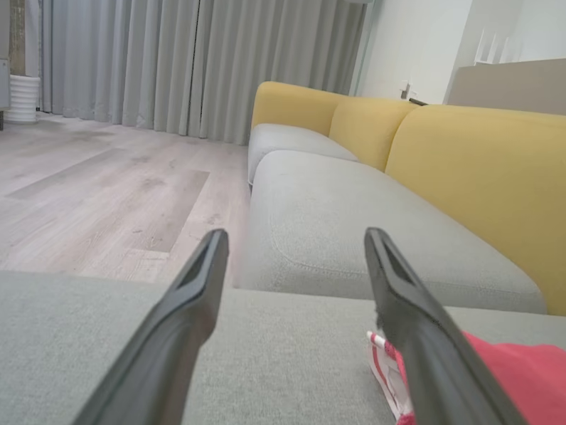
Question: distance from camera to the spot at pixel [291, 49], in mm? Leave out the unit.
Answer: 3349

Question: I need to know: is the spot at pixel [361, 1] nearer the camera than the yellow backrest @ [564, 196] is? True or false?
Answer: False

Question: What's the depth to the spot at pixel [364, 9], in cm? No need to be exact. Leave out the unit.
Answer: 330

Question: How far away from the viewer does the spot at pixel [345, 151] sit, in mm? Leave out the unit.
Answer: 1959

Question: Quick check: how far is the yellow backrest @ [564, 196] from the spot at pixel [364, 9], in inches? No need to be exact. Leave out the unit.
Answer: 128

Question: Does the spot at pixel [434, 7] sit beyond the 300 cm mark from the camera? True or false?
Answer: False

